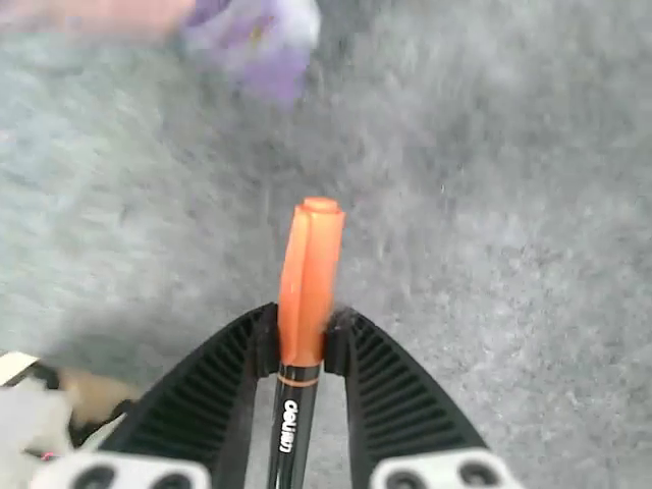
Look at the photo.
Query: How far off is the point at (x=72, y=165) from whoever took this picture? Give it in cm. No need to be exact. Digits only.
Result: 22
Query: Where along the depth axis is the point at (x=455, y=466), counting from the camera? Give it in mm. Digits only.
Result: 75
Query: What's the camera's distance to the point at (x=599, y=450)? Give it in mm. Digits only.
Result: 256
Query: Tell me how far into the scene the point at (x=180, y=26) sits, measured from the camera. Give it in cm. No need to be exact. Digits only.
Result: 20
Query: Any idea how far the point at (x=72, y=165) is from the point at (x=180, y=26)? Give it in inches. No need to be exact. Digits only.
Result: 3
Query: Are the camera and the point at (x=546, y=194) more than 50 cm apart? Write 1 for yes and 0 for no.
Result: 0
